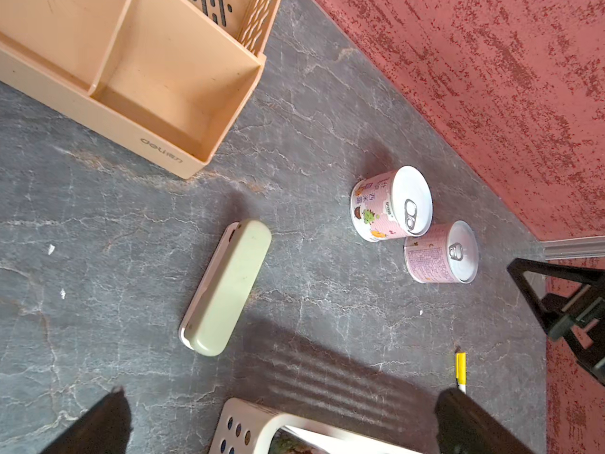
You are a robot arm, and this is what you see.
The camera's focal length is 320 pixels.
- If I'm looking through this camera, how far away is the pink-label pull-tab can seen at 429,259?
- Roughly 42.2cm.
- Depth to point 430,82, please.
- Close to 50.8cm.
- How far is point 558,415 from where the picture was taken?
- 71.2cm from the camera.
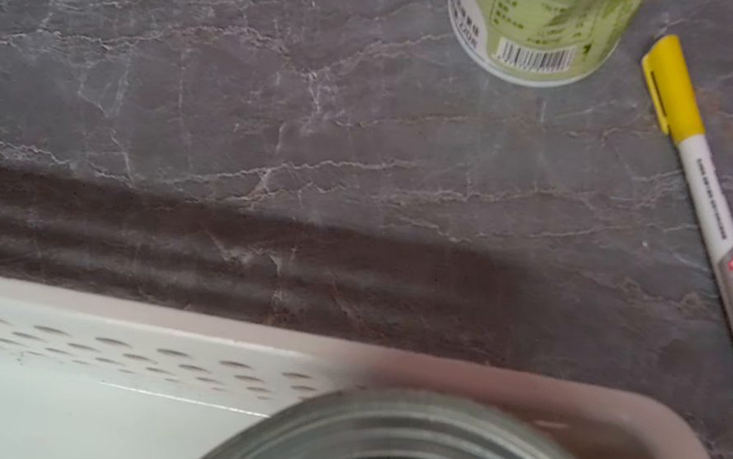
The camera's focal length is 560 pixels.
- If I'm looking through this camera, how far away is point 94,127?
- Roughly 23.3cm.
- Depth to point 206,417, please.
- Close to 18.9cm.
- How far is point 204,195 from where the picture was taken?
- 22.1cm from the camera.
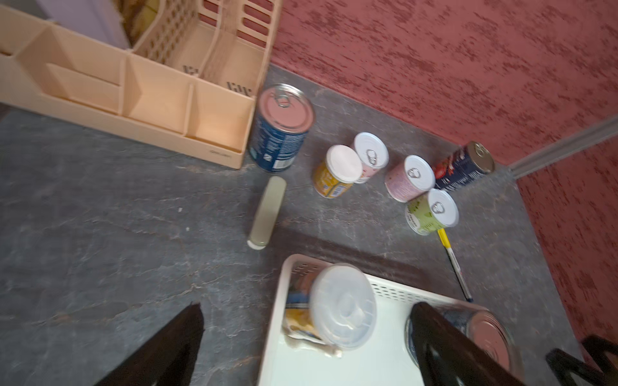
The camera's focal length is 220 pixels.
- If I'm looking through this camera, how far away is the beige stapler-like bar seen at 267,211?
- Roughly 31.6cm.
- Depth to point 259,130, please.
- Close to 31.5cm.
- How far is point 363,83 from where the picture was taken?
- 55.8cm from the camera.
